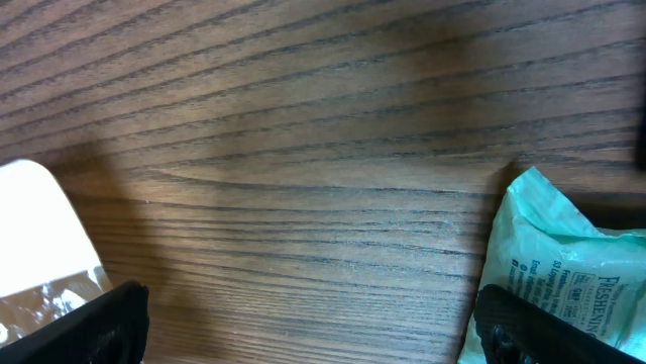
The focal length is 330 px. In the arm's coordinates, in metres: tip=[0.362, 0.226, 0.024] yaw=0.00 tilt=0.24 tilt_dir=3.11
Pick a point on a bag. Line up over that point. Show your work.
Bag: pixel (568, 264)
Where the gripper would land: (339, 242)
Offset right in the image ≈ 0.066 m
Offset up in the image ≈ 0.014 m, after correcting for the viewing angle (in raw pixels, the point is below the landing spot)
Image right, in the arm's axes = (cos(yaw), sin(yaw)) = (cos(0.00), sin(0.00)) = (1.000, 0.000)
Image up, in the arm's axes = (-sin(yaw), cos(yaw)) = (0.000, 1.000)
Move = offset right · image right + offset up · image up = 0.066 · (1.000, 0.000) + 0.014 · (0.000, 1.000) = (0.066, 0.014) m
Goal = tip + move = (0.362, 0.226) + (0.066, 0.014) = (0.428, 0.240) m
Length of the move = √(0.066² + 0.014²) = 0.067 m
Lined up before moving (within 0.02 m)? 0.067 ≥ 0.02, so no
